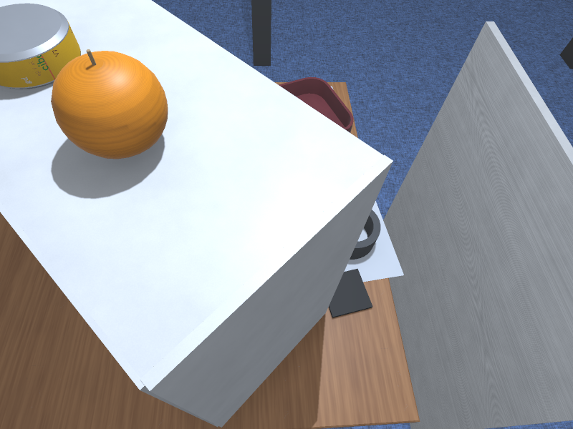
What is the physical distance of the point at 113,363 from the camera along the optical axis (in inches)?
23.31

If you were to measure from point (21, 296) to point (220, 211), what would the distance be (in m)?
0.569

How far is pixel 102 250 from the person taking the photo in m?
0.253

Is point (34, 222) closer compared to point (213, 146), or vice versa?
point (34, 222)

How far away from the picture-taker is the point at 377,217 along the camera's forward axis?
0.708 metres

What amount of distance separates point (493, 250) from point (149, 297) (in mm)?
855

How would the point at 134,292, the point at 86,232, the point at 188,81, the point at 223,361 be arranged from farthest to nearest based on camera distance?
the point at 188,81, the point at 223,361, the point at 86,232, the point at 134,292

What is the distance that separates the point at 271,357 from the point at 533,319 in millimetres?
582

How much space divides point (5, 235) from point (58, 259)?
0.592 m

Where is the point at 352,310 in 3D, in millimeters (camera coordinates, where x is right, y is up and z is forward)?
(116, -169, 650)

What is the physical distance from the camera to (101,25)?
15.38 inches

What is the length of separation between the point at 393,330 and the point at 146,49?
1.835ft

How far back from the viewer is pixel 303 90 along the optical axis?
941 mm

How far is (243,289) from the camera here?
24.2cm

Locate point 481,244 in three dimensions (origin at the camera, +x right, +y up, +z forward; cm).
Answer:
(48.2, -7.5, 91.8)

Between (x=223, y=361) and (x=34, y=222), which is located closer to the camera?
(x=34, y=222)

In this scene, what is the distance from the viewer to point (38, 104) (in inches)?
12.78

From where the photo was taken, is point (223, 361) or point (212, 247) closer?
point (212, 247)

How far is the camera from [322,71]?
249.6cm

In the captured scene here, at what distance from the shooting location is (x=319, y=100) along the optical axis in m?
0.943

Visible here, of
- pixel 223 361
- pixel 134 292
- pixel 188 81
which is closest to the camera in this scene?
pixel 134 292

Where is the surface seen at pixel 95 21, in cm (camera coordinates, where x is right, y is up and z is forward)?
(-20.2, 20.4, 39.4)

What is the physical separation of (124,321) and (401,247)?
1.331 m
